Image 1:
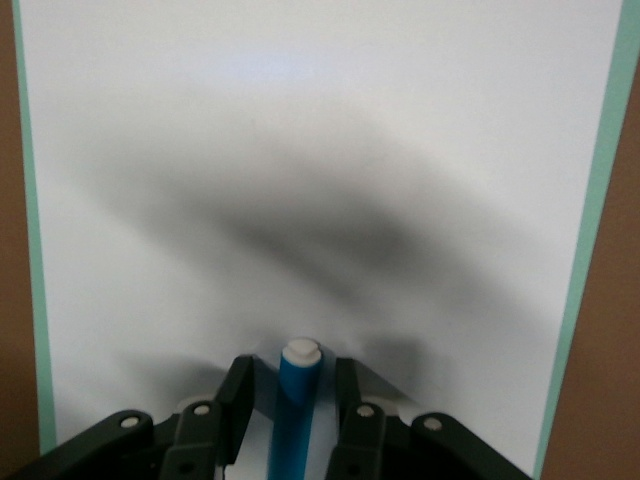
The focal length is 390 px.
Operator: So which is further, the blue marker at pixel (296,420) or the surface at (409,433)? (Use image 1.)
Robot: the blue marker at pixel (296,420)
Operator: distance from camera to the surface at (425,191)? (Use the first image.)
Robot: 14.4 centimetres
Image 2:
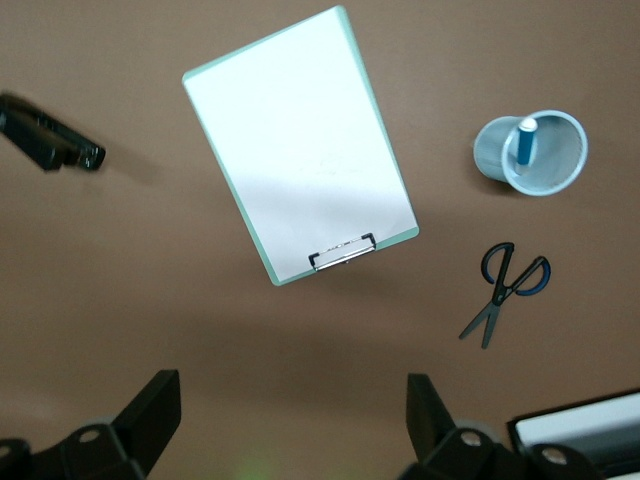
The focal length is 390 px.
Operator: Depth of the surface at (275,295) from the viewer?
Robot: 57.0 centimetres
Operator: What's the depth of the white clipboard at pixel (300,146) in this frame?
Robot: 51.2 centimetres
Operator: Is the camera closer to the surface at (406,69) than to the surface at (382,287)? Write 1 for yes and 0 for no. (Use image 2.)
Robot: 1
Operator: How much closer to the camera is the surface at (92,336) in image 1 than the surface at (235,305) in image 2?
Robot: 41.2 centimetres
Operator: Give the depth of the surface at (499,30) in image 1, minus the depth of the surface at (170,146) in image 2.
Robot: -38.8 centimetres
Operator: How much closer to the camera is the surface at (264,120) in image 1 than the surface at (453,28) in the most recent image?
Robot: 32.8 centimetres
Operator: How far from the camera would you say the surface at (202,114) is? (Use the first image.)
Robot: 14.4 centimetres
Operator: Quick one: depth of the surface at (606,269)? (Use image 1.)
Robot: 14.8 centimetres
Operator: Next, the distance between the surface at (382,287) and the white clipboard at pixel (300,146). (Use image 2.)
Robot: 22.9 centimetres
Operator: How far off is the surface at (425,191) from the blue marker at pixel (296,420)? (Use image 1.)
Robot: 10.3 centimetres
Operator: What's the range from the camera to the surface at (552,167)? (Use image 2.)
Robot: 45.2 centimetres
